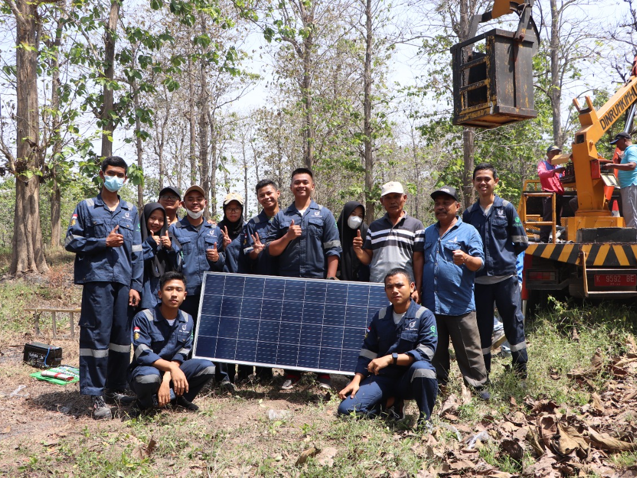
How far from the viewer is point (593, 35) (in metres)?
16.0

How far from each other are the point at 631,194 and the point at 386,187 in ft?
17.4

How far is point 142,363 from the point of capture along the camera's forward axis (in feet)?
16.0

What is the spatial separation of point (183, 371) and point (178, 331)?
1.28ft

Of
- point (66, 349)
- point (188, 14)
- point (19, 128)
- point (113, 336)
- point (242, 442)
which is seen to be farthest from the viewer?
point (19, 128)

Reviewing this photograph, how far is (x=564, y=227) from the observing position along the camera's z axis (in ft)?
32.5

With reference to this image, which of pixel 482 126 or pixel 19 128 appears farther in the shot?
pixel 19 128

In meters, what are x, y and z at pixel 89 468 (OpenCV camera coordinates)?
(-1.57, 1.57, 3.73)

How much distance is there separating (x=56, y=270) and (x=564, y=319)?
1199 cm

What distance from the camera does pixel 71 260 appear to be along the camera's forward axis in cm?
1717

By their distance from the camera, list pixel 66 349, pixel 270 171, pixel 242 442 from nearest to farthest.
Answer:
pixel 242 442, pixel 66 349, pixel 270 171

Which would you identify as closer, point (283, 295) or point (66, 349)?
point (283, 295)

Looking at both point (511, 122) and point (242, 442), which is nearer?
point (242, 442)

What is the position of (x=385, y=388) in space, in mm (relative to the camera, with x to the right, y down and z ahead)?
(575, 1288, 4771)

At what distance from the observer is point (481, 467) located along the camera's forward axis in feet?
12.3

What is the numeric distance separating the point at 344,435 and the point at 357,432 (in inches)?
4.1

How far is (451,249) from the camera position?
5.18 meters

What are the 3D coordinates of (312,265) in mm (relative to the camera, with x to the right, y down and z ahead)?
(-61, 283, 5926)

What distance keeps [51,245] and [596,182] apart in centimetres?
1903

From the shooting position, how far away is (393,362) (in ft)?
15.3

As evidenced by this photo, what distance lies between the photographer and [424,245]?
5445 millimetres

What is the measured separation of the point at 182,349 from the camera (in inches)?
207

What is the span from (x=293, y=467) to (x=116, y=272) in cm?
250
